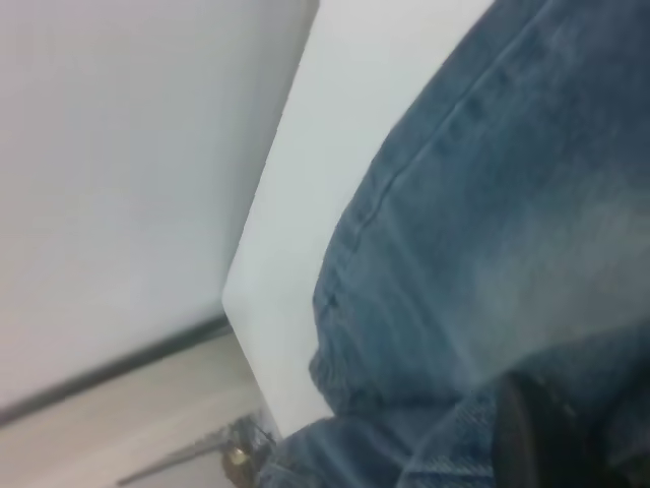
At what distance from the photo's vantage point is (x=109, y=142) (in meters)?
0.435

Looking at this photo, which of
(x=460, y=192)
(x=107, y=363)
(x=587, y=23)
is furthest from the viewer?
(x=107, y=363)

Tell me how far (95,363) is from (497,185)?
803mm

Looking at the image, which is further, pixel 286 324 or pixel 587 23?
pixel 286 324

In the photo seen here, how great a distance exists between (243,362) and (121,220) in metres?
0.516

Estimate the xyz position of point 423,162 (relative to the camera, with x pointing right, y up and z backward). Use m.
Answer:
(0.046, 0.039, -0.276)

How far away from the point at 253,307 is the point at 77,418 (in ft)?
1.168

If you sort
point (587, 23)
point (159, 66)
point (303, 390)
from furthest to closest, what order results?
point (303, 390) > point (159, 66) > point (587, 23)

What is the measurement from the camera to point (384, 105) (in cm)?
29.4

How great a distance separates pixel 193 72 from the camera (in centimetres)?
41.0

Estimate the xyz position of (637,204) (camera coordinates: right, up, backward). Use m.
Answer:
(0.094, 0.013, -0.184)

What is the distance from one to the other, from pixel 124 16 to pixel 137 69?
4.7cm

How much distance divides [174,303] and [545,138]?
701 millimetres

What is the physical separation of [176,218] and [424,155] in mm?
377

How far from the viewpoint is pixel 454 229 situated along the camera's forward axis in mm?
272

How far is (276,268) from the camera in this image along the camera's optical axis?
587 millimetres

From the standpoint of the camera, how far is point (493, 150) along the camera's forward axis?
230mm

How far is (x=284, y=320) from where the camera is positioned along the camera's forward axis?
2.092ft

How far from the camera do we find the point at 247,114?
1.611 feet

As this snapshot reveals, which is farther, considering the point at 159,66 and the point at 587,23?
the point at 159,66

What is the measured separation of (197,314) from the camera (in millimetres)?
941

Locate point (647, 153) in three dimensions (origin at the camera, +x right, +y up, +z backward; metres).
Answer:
(0.091, 0.027, -0.174)

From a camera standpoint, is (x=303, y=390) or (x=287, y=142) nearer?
(x=287, y=142)
